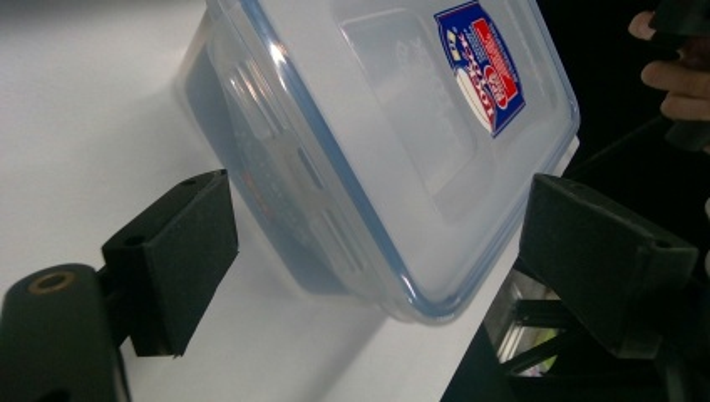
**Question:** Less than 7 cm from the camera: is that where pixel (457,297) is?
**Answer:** no

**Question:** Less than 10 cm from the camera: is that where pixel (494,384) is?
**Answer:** no

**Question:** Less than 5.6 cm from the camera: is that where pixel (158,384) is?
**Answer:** no

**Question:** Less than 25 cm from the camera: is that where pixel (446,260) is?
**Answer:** yes

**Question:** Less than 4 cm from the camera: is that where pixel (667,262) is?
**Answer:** no

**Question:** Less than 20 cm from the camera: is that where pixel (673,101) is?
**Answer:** no

